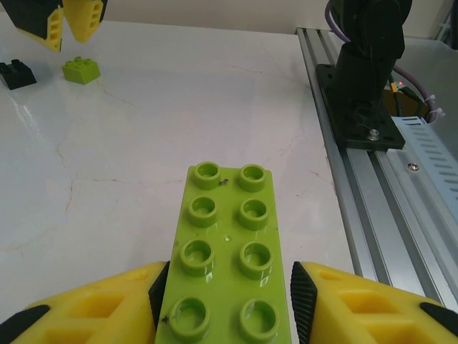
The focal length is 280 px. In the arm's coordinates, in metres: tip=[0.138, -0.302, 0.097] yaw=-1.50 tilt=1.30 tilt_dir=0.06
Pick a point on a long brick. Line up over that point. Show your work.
Long brick: at (225, 251)
Spot straight below the gripper: (234, 276)
Error right in the picture ~ -0.003 m
Error up in the picture ~ 0.000 m
Picture right, in the arm's axes = (cos(yaw), sin(yaw)) = (cos(-1.50), sin(-1.50)) = (0.071, -0.997)
Picture up, in the arm's axes = (-sin(yaw), cos(yaw)) = (0.997, 0.071)
Move = error right * picture right + error up * picture up = -0.003 * (0.071, -0.997) + 0.000 * (0.997, 0.071) = (0.000, 0.003) m
New position = tip + move = (0.138, -0.302) + (0.000, 0.003) = (0.138, -0.299) m
Distance to move = sqrt(0.000**2 + 0.003**2) = 0.003 m
Lined up already (within 0.02 m)? 0.003 < 0.02, so yes
